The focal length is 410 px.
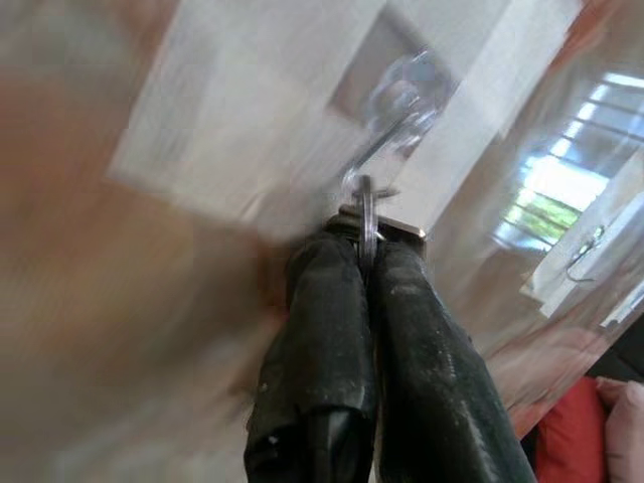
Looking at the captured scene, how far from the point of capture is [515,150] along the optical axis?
0.454 feet

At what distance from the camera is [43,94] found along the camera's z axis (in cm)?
6.0

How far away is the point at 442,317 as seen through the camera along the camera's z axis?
0.066 metres

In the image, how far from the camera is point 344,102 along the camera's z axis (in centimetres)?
9.0

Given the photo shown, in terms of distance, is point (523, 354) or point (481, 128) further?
point (523, 354)

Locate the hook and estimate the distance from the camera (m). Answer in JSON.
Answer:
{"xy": [395, 112], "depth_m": 0.100}

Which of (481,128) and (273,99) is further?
(481,128)

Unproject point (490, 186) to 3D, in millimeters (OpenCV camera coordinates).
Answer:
(60, -18, 142)

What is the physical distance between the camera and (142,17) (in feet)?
0.201

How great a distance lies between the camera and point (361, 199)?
10.8 cm

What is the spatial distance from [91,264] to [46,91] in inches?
1.26

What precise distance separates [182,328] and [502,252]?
5.49 inches

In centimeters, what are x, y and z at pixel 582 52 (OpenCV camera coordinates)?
(8.3, -5.9, 12.8)

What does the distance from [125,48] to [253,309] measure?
68mm

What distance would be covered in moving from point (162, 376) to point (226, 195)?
0.169 ft

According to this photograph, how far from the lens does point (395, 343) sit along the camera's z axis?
0.204 ft

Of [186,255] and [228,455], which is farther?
[228,455]

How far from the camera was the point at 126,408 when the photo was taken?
0.339 ft
